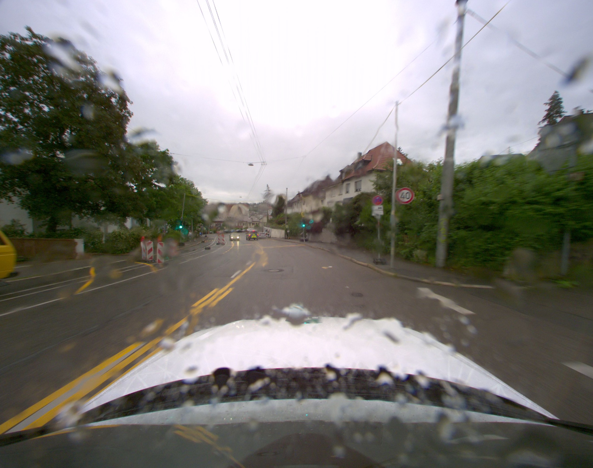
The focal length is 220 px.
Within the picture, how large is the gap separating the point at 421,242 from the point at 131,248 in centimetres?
2053

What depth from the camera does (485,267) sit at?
6820mm

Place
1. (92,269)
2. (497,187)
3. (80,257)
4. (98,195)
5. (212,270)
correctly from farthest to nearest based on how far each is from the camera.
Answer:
(98,195), (80,257), (92,269), (212,270), (497,187)

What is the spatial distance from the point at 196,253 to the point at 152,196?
9.34 metres

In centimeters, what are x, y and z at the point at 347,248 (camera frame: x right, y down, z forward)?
(366, 123, 1741)

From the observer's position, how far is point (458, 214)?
7448mm

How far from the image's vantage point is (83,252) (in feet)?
43.0

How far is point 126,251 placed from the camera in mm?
16978

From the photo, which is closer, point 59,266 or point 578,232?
point 578,232

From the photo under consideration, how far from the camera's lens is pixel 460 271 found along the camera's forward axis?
24.3 feet

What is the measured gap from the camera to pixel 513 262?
5.88 meters

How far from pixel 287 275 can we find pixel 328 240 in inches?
690

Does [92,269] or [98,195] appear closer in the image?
[92,269]

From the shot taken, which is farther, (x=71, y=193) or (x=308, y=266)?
(x=71, y=193)

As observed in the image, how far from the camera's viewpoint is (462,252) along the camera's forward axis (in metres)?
7.65

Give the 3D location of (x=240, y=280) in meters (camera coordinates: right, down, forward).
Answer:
(-1.98, 1.53, 7.25)

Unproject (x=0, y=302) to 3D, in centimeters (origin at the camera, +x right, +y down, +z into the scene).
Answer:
(-729, 167, 539)

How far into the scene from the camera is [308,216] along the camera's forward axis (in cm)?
3975

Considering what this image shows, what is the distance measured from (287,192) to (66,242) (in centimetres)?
3358

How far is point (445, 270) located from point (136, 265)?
45.0 ft

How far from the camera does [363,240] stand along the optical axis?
16.9 metres

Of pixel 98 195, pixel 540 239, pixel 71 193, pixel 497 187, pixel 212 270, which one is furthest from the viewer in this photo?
pixel 98 195

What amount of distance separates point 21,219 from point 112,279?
61.9 ft
